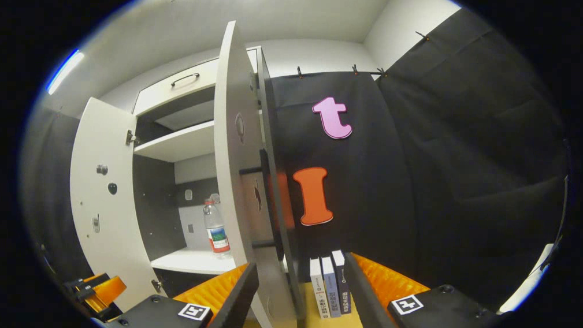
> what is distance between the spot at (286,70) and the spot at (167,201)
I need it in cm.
roughly 149.3 cm
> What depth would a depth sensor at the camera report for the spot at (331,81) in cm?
That's 104.8 cm.
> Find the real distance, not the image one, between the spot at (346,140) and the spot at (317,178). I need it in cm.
roughly 28.2 cm
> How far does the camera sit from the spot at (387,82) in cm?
Approximately 99.6 cm.
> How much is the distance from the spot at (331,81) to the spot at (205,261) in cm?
That's roughly 125.3 cm.
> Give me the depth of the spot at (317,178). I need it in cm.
Its depth is about 89.8 cm.
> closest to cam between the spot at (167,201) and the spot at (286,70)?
Should be the spot at (167,201).
